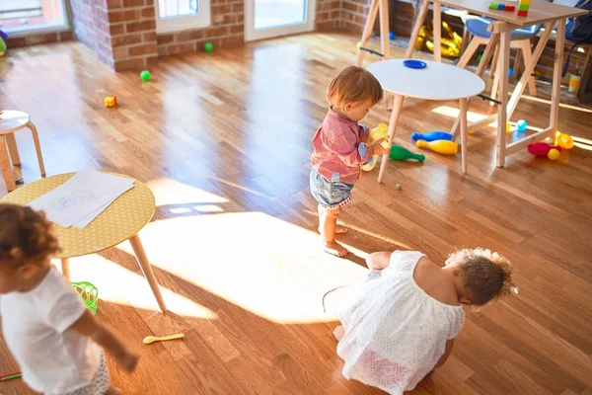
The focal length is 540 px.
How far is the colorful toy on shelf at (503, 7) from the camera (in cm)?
268.8
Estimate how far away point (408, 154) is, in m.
2.781
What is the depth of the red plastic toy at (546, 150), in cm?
293.8
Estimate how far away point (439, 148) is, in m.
2.877
